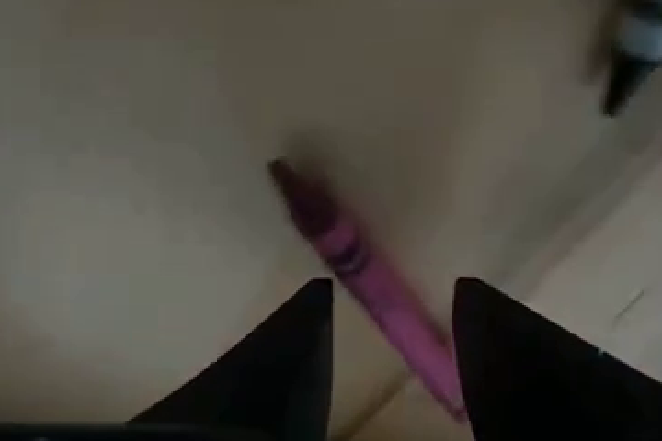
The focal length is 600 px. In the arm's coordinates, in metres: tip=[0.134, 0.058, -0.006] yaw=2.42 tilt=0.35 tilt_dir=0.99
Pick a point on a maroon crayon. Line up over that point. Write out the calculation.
Maroon crayon: at (363, 276)
Going straight down, the gripper lands at: (392, 263)
Gap right in the picture: about -0.006 m
Gap up in the picture: about -0.001 m
Picture right, in the arm's axes = (cos(yaw), sin(yaw)) = (cos(2.42), sin(2.42)) = (-0.751, 0.661)
Picture up, in the arm's axes = (-sin(yaw), cos(yaw)) = (-0.661, -0.751)
Move = gap right * picture right + gap up * picture up = -0.006 * (-0.751, 0.661) + (-0.001) * (-0.661, -0.751) = (0.005, -0.003) m
New position = tip + move = (0.134, 0.058) + (0.005, -0.003) = (0.139, 0.055) m
Distance to move = sqrt(0.005^2 + (-0.003)^2) = 0.006 m
Lined up before the move (within 0.02 m)? 0.006 < 0.02, so yes
